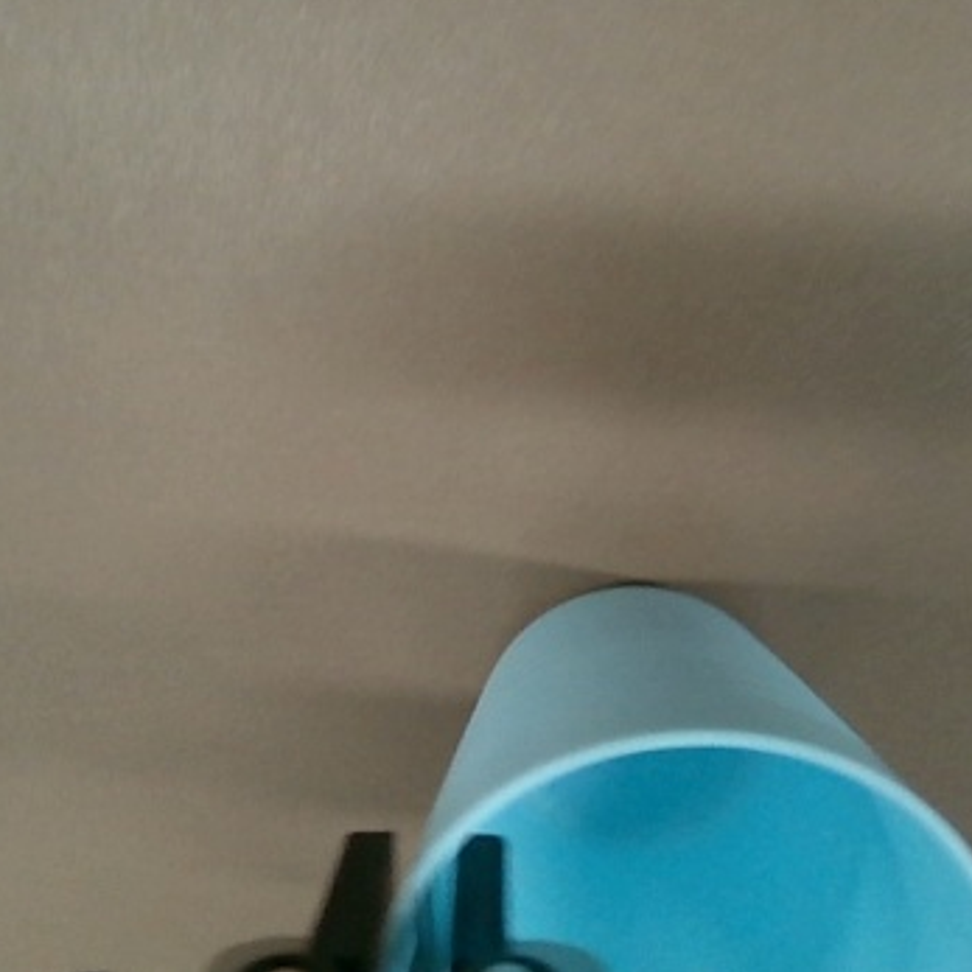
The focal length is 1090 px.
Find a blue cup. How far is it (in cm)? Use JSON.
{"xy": [693, 813], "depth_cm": 21.4}
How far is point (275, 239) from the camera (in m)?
0.19
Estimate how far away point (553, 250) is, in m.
0.19
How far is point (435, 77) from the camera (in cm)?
17.9
